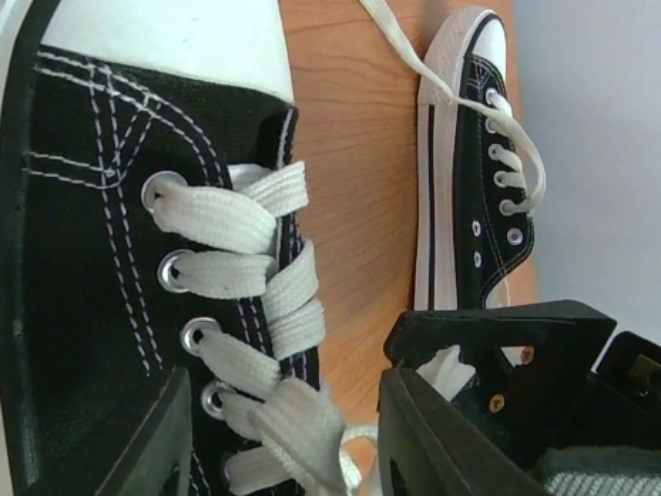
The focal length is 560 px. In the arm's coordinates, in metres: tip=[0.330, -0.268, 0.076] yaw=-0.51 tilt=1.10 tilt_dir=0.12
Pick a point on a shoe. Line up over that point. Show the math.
Shoe: pixel (106, 188)
Going straight down, the gripper lands at: (138, 380)
Offset right in the picture ~ -0.013 m
Offset up in the picture ~ 0.038 m
Picture right, in the arm's axes = (cos(yaw), sin(yaw)) = (cos(-0.51), sin(-0.51)) = (0.873, -0.488)
Picture up, in the arm's axes = (-sin(yaw), cos(yaw)) = (0.488, 0.873)
Move = offset right * picture right + offset up * picture up = -0.013 * (0.873, -0.488) + 0.038 * (0.488, 0.873) = (0.007, 0.040) m
Target = tip + move = (0.330, -0.268) + (0.007, 0.040) = (0.337, -0.228) m
Distance to move = sqrt(0.007**2 + 0.040**2) = 0.041 m
Already lined up (within 0.02 m)? 0.041 >= 0.02, so no
